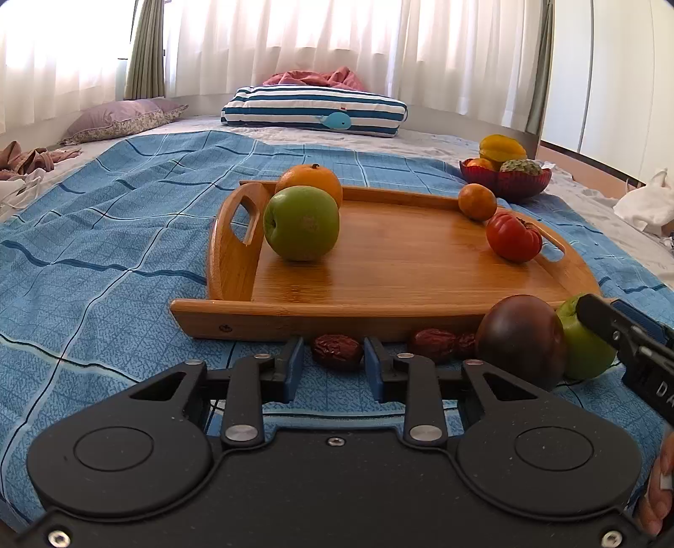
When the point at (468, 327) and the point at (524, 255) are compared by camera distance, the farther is the point at (524, 255).
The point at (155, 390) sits 0.076 m from the camera.
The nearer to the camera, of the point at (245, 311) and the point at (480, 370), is the point at (480, 370).
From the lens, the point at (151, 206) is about 0.339 m away.
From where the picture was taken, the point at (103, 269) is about 0.217 m away.
